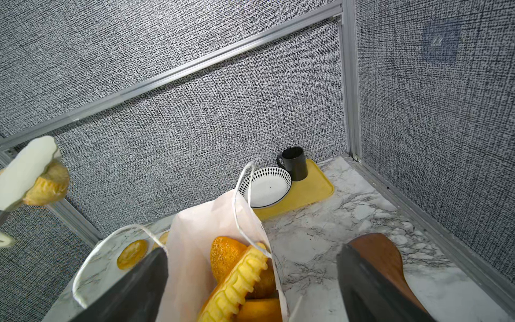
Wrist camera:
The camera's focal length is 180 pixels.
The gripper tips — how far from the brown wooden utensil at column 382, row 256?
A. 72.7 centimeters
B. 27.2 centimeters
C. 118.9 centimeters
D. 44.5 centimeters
D
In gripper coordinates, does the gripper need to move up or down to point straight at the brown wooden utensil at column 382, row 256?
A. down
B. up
A
